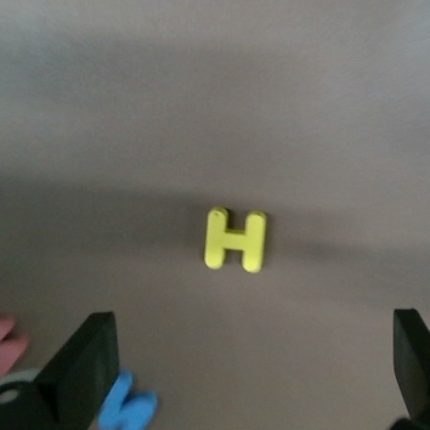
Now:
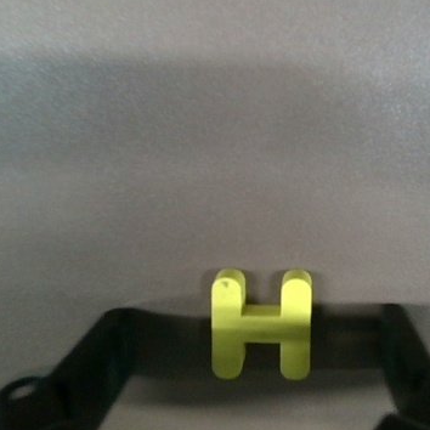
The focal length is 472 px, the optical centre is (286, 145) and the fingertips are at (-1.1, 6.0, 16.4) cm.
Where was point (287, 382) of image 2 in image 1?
[248, 272]
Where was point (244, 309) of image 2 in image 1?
[226, 229]
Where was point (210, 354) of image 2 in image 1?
[204, 251]
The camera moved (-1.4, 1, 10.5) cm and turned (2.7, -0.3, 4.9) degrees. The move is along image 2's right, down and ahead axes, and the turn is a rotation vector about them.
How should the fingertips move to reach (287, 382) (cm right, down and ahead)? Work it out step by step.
Same point in image 1: (248, 272)
Lens distortion: small
Corrected for the turn = (248, 272) rotated by (-2.7, 0.3, -4.9) degrees = (262, 299)
Parallax in y = 299 - 382 = -83 px
Pixels from centre = 299 - 145 = 154 px
Depth = (focal length * move down - pixels from centre * move ahead) / parallax = (472 * 1 - 154 * 10.5) / (-83) = (472 - 1617) / (-83) = -1145 / (-83) = 13.8 cm
Right of the camera = (x - centre x) * depth / focal length = (287 - 286) * 13.8 / 472 = 0.0 cm
Down from the camera = (y - centre y) * depth / focal length = (382 - 145) * 13.8 / 472 = 6.9 cm
From the fingertips = (right, down, depth) - fingertips = (0.0, 6.9, 13.8) - (-1.1, 6.0, 16.4) = (1.1, 0.9, -2.6) cm
Between the fingers? maybe
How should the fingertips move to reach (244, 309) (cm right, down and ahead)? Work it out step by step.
Same point in image 1: (226, 229)
Lens distortion: small
Corrected for the turn = (226, 229) rotated by (-2.7, 0.3, -4.9) degrees = (236, 257)
Parallax in y = 257 - 309 = -52 px
Pixels from centre = 257 - 145 = 112 px
Depth = (focal length * move down - pixels from centre * move ahead) / parallax = (472 * 1 - 112 * 10.5) / (-52) = (472 - 1176) / (-52) = -704 / (-52) = 13.5 cm
Right of the camera = (x - centre x) * depth / focal length = (244 - 286) * 13.5 / 472 = -1.2 cm
Down from the camera = (y - centre y) * depth / focal length = (309 - 145) * 13.5 / 472 = 4.7 cm
From the fingertips = (right, down, depth) - fingertips = (-1.2, 4.7, 13.5) - (-1.1, 6.0, 16.4) = (-0.1, -1.3, -2.9) cm
Between the fingers? maybe
